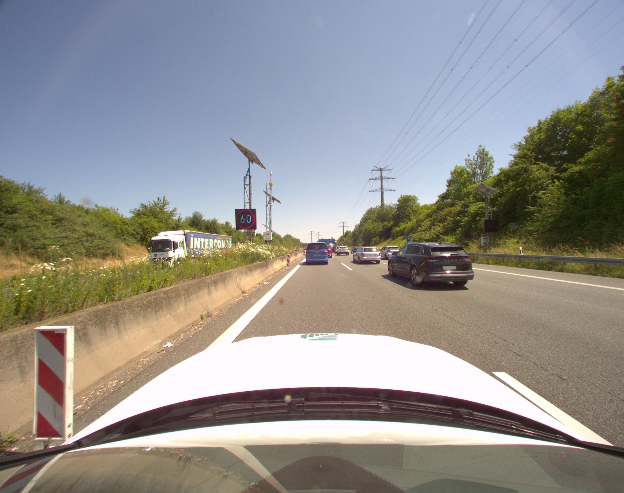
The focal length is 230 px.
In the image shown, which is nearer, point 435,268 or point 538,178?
point 435,268

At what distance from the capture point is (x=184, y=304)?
4.56 meters

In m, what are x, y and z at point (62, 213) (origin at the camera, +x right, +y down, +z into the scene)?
(-27.49, -3.40, 25.25)

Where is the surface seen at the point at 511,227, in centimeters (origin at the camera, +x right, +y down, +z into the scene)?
(1795, -156, 2147)

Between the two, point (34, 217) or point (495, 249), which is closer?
point (495, 249)

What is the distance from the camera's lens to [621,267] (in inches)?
407

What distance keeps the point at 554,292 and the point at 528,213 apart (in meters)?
19.3

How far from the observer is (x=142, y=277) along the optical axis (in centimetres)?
502

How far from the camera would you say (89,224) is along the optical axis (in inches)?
1106

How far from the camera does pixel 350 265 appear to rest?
59.0 ft

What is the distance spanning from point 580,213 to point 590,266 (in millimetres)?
6944

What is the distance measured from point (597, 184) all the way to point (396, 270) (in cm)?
1576

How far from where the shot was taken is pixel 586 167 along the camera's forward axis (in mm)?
17536

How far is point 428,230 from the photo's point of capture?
3725 cm

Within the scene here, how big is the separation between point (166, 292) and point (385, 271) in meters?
11.5

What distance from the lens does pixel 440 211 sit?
35.4 m

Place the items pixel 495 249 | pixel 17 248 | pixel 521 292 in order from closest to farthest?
1. pixel 521 292
2. pixel 495 249
3. pixel 17 248

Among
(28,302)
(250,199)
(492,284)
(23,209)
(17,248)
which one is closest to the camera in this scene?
(28,302)

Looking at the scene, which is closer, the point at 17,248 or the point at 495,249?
the point at 495,249

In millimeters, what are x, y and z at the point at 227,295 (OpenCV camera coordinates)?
(-2496, 1392, 6567)

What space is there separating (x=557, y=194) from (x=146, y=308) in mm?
24033

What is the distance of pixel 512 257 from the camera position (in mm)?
15500

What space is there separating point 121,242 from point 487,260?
142 ft
